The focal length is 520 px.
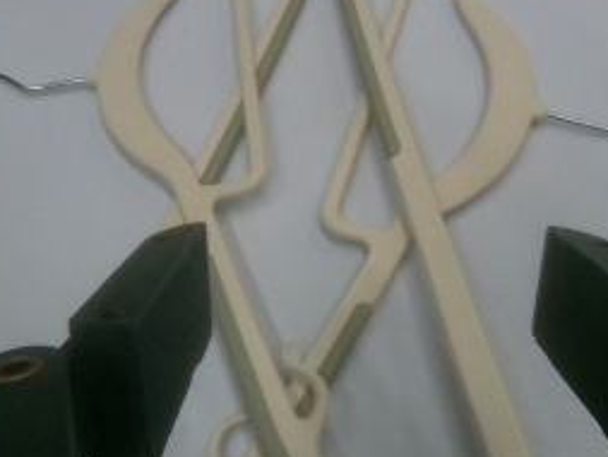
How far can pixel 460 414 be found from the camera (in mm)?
159

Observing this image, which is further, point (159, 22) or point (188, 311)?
point (159, 22)

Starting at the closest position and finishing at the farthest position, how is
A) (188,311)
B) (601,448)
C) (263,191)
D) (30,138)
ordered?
(188,311)
(601,448)
(263,191)
(30,138)

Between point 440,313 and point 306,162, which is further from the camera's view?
point 306,162

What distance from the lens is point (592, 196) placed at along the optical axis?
0.193 metres

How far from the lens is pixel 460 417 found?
159 millimetres

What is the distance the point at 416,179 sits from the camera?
19.5 cm

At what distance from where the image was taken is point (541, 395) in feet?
0.526

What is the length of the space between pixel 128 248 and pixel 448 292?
0.384 feet

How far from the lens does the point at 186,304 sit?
84 millimetres

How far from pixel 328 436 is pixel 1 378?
4.49 inches

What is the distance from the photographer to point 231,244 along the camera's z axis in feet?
0.638

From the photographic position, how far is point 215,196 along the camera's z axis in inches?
7.88

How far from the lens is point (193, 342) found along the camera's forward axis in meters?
0.086

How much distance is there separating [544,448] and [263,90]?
17.2cm

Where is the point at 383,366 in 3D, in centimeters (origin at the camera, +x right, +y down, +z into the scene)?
(2.6, 4.5, 16.8)

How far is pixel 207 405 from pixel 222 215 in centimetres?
6.9

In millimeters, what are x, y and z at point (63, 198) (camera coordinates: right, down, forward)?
(-95, -12, 211)

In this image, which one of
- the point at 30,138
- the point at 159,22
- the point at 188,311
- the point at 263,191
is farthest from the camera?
the point at 159,22

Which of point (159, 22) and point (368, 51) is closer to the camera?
point (368, 51)

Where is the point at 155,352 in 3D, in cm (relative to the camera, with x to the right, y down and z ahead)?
(-2.0, 1.7, 7.3)

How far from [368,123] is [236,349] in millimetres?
106

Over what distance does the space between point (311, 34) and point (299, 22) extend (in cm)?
1.0
